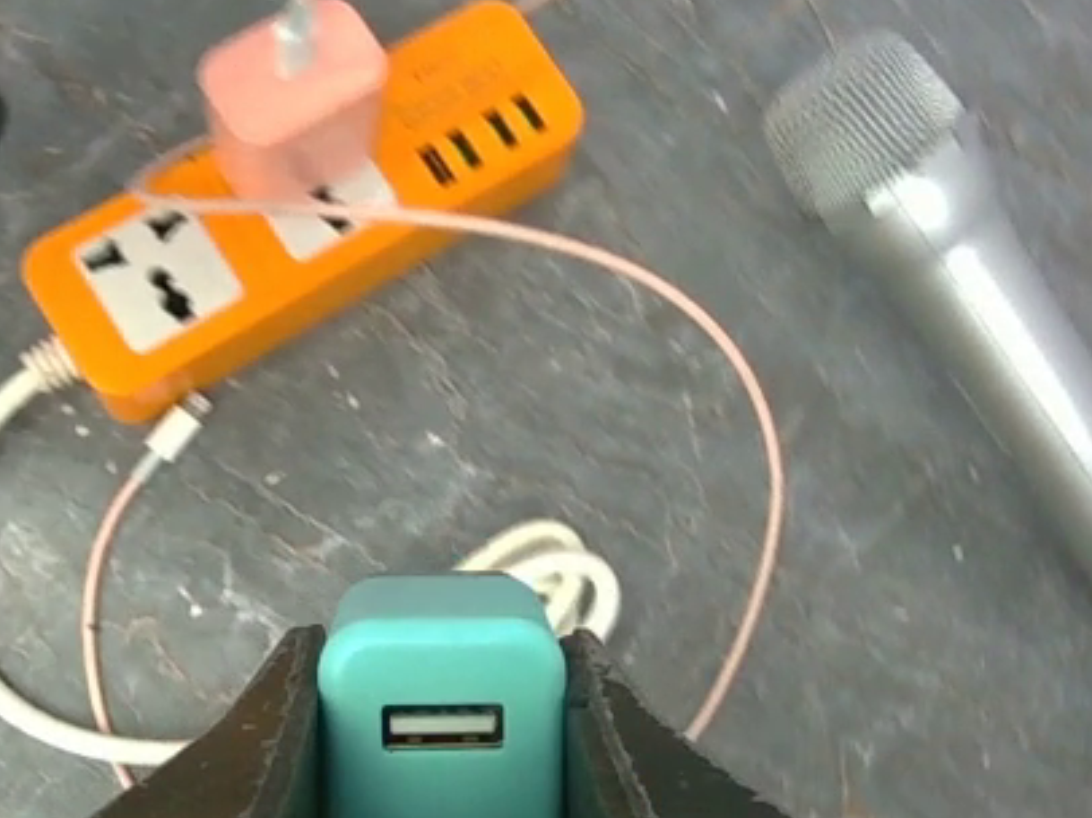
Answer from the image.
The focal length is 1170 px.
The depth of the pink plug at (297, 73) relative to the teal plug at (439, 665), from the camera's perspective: farther.
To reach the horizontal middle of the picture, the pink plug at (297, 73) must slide right.
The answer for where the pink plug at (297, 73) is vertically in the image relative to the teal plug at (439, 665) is up.
